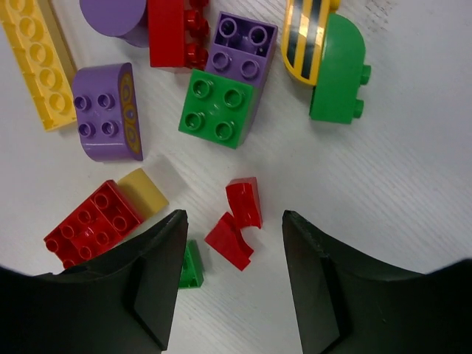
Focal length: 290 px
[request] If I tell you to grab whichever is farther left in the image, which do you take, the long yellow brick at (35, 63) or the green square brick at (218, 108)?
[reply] the long yellow brick
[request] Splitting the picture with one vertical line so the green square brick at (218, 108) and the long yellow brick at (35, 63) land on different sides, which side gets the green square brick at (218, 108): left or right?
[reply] right
